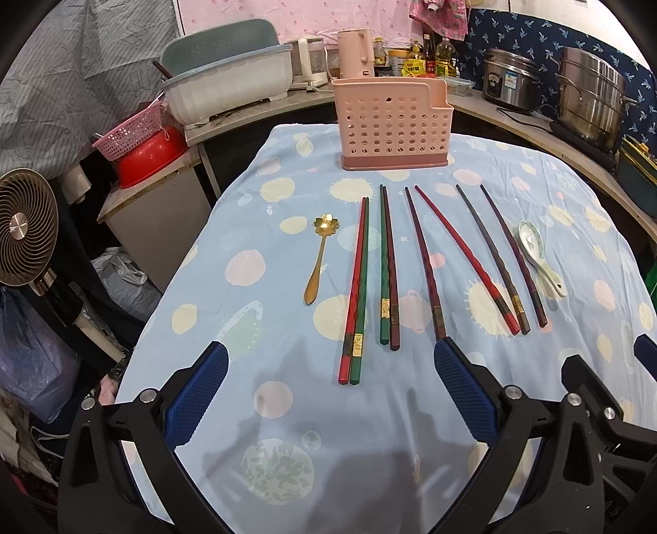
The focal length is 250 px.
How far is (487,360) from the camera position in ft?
0.539

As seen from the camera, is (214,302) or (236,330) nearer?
(236,330)

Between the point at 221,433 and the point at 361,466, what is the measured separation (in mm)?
102

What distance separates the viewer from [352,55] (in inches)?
29.27

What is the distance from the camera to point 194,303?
0.759 ft

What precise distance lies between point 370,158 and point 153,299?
0.837 metres

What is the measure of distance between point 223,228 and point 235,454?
10.58 inches

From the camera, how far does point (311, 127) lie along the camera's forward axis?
1.682 feet

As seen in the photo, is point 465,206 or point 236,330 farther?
point 465,206

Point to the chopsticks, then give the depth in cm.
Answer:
[384,270], 23.5 cm

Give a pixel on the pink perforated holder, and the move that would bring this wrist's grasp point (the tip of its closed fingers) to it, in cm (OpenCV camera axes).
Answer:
(393, 125), offset (9.6, -24.4, 19.6)

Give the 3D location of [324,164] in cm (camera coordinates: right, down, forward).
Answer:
(-0.8, -17.0, 40.0)

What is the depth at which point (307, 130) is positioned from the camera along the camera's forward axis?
19.77 inches

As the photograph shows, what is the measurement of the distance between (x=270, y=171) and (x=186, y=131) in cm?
43.7

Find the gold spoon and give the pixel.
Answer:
[320, 257]

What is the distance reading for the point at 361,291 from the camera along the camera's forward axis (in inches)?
8.74

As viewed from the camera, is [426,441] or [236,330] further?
[236,330]

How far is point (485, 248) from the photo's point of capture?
0.804 feet

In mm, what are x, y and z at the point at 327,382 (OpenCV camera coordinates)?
(-2, 85, 172)

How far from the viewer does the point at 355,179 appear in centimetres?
35.9
